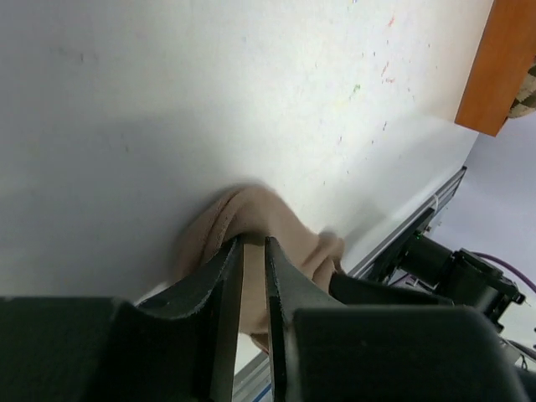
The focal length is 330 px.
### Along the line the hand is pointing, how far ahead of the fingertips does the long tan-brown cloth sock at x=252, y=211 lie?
13 mm

